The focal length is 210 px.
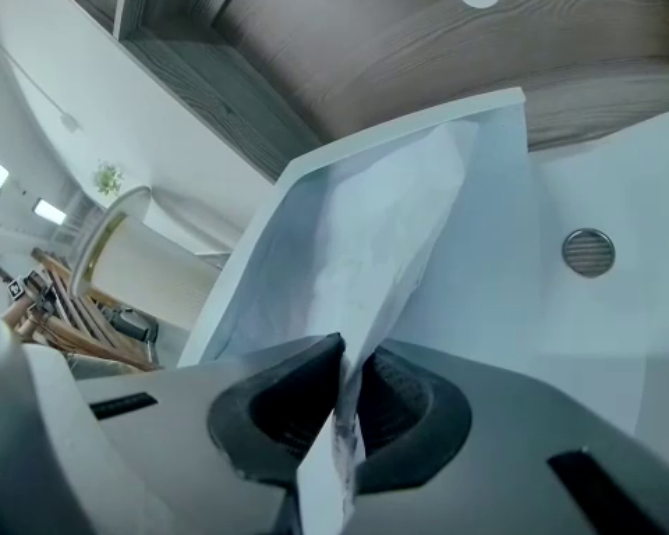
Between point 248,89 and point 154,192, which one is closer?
point 248,89

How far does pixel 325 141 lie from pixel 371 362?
0.357 metres

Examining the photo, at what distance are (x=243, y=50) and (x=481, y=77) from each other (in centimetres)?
33.4

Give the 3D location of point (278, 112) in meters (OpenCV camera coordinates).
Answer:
(-0.091, -0.234, 0.265)

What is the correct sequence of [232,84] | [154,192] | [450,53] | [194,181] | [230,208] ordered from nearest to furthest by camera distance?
[450,53], [232,84], [194,181], [230,208], [154,192]

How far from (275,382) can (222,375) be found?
0.065ft

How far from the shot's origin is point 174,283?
2.247 feet

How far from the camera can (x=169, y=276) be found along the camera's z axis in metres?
0.671

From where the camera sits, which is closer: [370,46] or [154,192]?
[370,46]

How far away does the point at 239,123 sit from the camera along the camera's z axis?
22.8 centimetres

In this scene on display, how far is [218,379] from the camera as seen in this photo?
67mm

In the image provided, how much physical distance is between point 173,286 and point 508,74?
1.008 metres

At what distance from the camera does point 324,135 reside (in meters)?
0.322

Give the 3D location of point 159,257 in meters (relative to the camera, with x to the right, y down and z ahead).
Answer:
(-0.633, -0.018, 0.649)

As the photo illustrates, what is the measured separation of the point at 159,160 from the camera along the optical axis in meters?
0.575

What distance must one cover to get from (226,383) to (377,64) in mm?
330

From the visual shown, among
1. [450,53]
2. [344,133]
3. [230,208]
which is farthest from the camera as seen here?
[230,208]

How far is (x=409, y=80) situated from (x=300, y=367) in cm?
31.7

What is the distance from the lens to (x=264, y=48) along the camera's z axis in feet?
0.641

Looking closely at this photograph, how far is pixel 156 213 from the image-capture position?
50.35 inches

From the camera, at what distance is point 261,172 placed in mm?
264

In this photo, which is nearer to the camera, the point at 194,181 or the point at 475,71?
the point at 475,71

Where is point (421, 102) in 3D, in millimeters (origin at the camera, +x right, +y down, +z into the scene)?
(117, -220, 217)
